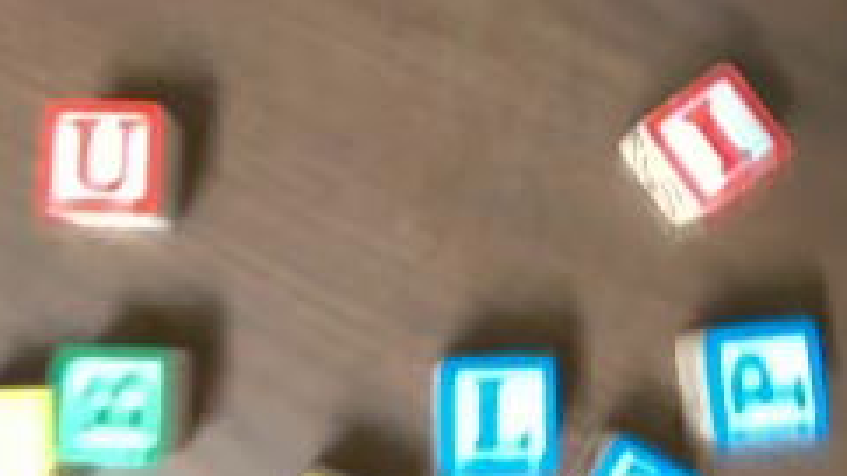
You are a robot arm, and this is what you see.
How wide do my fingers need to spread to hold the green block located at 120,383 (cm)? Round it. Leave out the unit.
3
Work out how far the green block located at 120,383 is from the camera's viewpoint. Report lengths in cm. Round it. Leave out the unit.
29
